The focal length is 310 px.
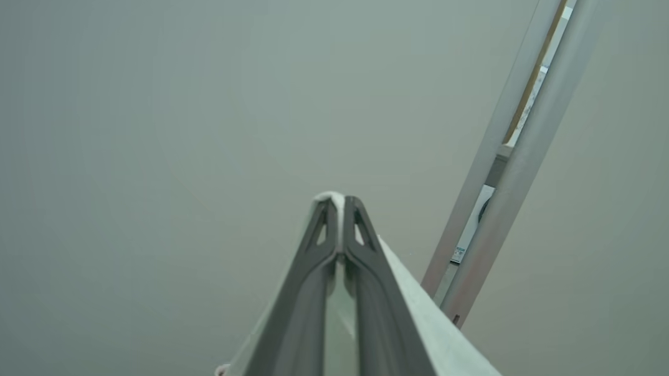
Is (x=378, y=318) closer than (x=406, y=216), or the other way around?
(x=378, y=318)

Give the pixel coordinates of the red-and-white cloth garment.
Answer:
[461,362]

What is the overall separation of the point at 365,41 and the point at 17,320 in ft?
2.206

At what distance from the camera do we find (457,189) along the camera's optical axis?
432mm

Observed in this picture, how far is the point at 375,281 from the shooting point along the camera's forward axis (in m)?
0.075

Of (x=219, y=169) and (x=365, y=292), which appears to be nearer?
(x=365, y=292)

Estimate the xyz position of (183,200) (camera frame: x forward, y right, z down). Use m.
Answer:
(0.420, -0.210, 0.017)

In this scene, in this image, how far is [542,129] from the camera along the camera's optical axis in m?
0.414

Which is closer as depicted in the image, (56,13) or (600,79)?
(56,13)

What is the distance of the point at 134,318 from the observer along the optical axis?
451 millimetres

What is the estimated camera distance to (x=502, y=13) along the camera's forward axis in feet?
1.271

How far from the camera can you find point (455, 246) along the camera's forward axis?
0.446 metres

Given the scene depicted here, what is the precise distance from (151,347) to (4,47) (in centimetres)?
46.9

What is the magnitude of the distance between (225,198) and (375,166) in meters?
0.214

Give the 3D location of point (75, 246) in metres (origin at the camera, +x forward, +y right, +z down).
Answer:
(0.426, -0.377, 0.086)

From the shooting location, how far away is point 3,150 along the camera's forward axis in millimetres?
396

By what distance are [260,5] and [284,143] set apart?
17.3cm

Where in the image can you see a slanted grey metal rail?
(527, 134)

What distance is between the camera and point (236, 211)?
0.426 m
